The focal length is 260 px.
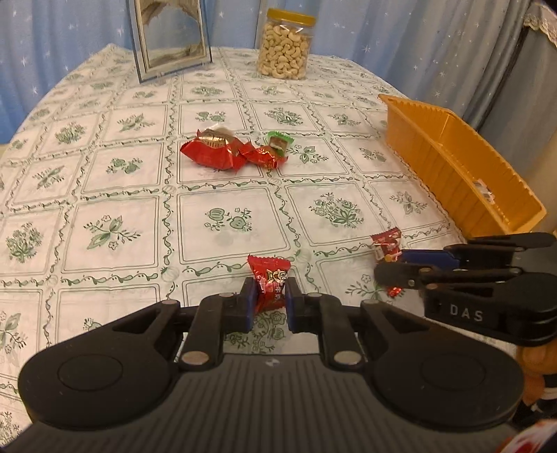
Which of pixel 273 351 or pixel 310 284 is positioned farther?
pixel 310 284

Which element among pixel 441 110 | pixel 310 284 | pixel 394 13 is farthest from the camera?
pixel 394 13

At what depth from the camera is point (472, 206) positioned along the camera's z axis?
218mm

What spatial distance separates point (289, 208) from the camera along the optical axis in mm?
231

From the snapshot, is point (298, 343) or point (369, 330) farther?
point (298, 343)

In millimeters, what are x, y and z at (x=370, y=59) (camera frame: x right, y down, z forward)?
(379, -612, 802)

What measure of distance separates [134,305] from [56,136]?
0.920 ft

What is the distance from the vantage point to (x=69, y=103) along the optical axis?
30.4 centimetres

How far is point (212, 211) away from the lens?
0.704 ft

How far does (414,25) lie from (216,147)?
0.980 meters

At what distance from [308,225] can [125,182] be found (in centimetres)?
17.6

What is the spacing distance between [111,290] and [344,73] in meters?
0.656

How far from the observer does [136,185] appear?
219mm

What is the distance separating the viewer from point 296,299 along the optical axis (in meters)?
0.105

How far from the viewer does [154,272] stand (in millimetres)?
170

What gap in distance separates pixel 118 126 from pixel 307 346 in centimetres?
32.2

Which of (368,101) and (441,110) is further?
(368,101)

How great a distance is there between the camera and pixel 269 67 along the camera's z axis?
17.26 inches

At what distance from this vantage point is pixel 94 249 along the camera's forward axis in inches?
6.67

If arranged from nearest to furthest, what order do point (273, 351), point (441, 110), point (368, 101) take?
point (273, 351)
point (441, 110)
point (368, 101)

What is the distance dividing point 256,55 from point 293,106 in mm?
314

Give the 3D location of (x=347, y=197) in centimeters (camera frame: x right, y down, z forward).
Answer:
(7.7, -2.4, 25.5)

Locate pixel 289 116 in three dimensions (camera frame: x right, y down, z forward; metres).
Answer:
(0.025, -0.144, 0.343)
